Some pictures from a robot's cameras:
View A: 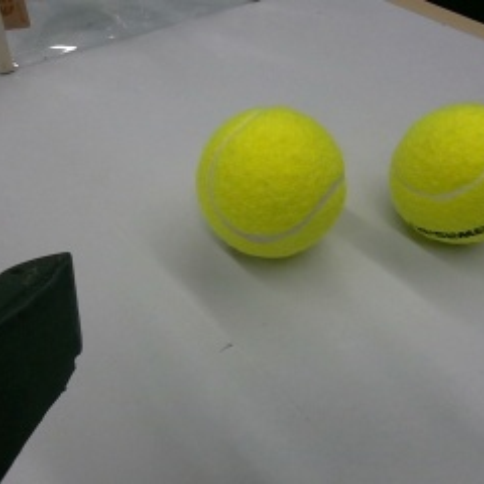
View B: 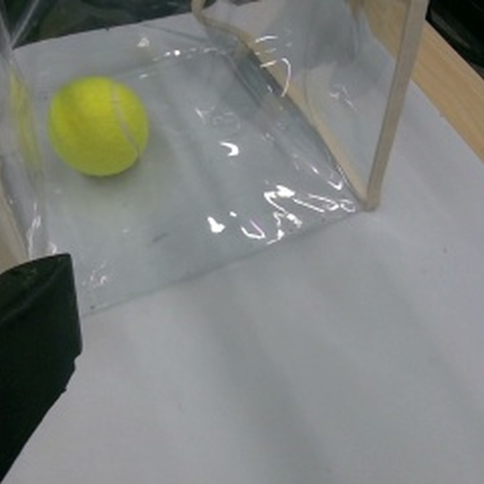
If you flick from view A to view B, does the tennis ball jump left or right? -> left
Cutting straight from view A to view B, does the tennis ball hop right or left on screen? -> left
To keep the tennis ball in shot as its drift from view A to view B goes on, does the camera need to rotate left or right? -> left
